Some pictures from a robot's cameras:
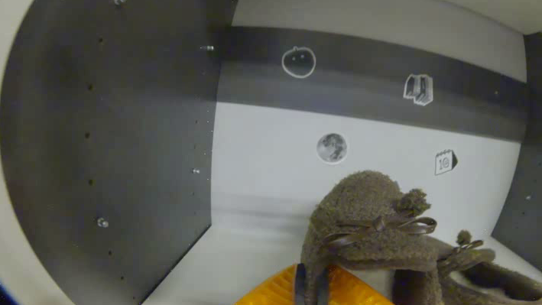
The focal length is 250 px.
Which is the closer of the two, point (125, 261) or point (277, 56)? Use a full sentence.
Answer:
Between point (125, 261) and point (277, 56), the one closer to the camera is point (125, 261).
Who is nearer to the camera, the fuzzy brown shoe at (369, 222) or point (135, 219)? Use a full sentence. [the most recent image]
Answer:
For the fuzzy brown shoe at (369, 222) versus point (135, 219), closer to the camera is the fuzzy brown shoe at (369, 222).
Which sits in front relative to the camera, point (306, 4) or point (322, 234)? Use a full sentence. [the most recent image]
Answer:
Out of point (306, 4) and point (322, 234), closest to the camera is point (322, 234).
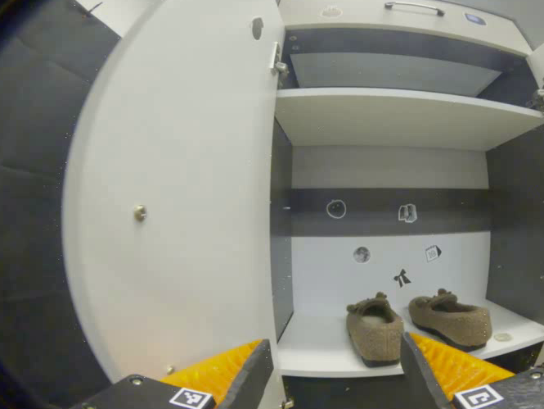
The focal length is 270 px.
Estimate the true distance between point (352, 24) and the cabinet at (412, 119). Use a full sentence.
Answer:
The distance from point (352, 24) to the cabinet at (412, 119) is 237 mm.
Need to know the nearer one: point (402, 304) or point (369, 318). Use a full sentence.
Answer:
Looking at point (402, 304) and point (369, 318), the camera sits closer to point (369, 318).
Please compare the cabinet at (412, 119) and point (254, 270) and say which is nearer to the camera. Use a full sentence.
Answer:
The nearer to the camera, of the cabinet at (412, 119) and point (254, 270), is point (254, 270).
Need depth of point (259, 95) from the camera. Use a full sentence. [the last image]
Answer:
Point (259, 95) has a depth from the camera of 302 mm.
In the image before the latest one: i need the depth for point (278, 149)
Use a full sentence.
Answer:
Point (278, 149) lies at roughly 324 mm from the camera.
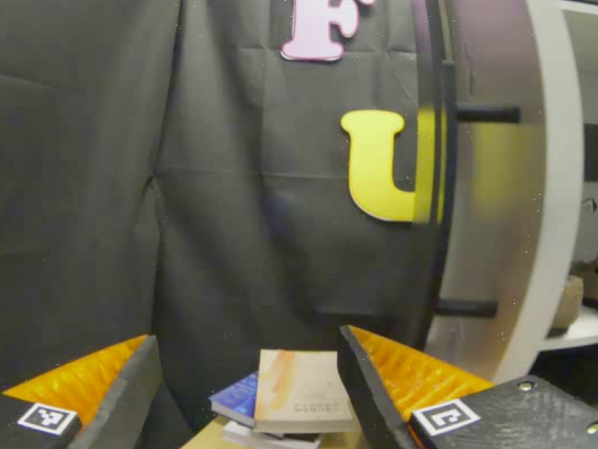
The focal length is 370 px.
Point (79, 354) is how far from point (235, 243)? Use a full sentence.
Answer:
The distance of point (235, 243) from point (79, 354) is about 598 mm.
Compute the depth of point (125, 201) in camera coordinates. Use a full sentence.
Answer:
The camera is separated from point (125, 201) by 932 mm.
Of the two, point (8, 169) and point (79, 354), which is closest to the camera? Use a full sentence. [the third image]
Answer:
In the depth comparison of point (8, 169) and point (79, 354), the closer one is point (8, 169).
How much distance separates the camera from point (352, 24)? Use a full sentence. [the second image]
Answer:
Point (352, 24) lies at roughly 348 mm from the camera.
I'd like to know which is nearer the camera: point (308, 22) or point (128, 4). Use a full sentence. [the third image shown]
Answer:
In the depth comparison of point (308, 22) and point (128, 4), the closer one is point (128, 4).
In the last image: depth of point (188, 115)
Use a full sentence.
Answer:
Seen from the camera, point (188, 115) lies at a depth of 1039 mm.
